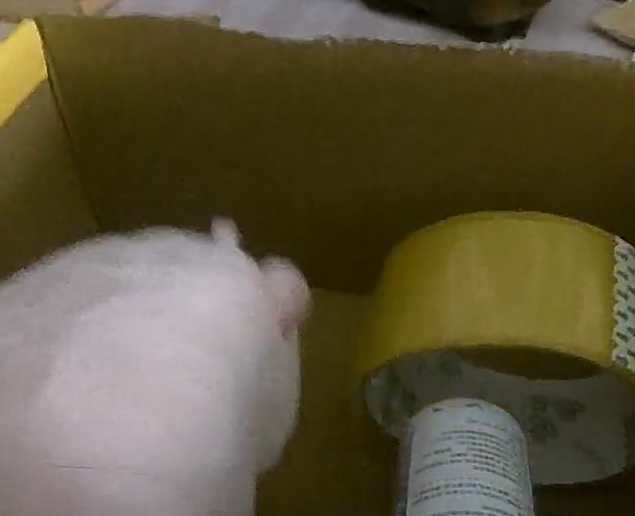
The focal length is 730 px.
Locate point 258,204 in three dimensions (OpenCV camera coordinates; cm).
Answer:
(-2.0, -1.8, 24.8)

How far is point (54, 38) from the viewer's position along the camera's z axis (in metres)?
0.226

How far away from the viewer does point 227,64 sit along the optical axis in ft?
0.692

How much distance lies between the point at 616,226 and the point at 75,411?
15.8 centimetres

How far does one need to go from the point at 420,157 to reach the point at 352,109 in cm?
2.4

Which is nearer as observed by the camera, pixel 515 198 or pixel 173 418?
pixel 173 418

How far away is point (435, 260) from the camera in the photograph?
188 millimetres

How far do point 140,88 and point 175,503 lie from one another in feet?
0.507

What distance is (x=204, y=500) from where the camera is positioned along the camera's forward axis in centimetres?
11.5

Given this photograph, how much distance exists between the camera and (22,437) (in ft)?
0.349

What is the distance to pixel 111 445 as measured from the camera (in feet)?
0.359

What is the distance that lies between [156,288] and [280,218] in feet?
0.394

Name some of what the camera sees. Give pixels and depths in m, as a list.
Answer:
- plush toy (92,406): 0.112 m
- box (366,121): 0.207 m
- tape roll (522,290): 0.170 m

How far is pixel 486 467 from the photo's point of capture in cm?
13.2

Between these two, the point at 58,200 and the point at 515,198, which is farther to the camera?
the point at 58,200

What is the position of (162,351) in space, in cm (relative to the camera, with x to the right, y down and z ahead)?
(-2.7, 1.5, 12.3)

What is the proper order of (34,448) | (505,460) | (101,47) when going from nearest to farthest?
(34,448) → (505,460) → (101,47)

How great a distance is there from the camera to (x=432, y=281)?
18.4 centimetres
